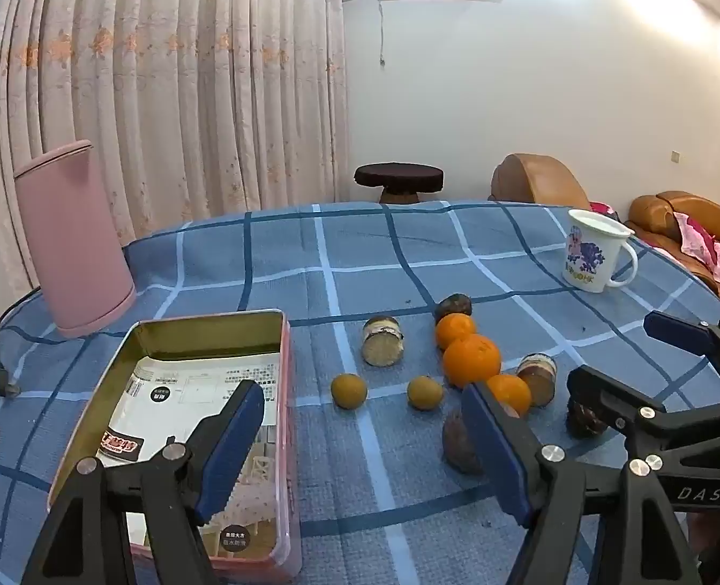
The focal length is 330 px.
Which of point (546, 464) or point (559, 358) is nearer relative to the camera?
point (546, 464)

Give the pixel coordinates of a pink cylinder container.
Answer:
(73,240)

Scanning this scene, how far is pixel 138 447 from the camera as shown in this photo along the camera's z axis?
18.5 centimetres

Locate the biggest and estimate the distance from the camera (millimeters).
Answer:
(470,359), 235 millimeters

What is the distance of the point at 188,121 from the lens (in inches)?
42.59

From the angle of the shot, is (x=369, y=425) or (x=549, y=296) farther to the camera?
(x=549, y=296)

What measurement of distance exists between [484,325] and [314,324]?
174mm

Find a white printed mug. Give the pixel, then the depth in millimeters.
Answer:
[596,250], 352 millimeters

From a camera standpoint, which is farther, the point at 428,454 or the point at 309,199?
the point at 309,199

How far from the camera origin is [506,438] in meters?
0.081

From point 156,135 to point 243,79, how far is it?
55.5 centimetres

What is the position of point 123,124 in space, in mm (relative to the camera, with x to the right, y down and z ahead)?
(-809, -580, 803)

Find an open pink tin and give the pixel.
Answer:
[186, 437]

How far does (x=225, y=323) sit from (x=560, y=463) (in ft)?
0.867

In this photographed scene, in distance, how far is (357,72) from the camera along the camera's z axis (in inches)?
88.26

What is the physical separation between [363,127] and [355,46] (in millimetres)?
726

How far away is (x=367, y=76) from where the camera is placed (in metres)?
2.246

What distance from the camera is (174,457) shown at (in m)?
0.069

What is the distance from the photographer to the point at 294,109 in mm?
1812

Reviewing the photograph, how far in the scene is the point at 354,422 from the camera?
0.226 meters

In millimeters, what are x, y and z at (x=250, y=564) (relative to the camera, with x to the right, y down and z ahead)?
(-47, 117, 101)
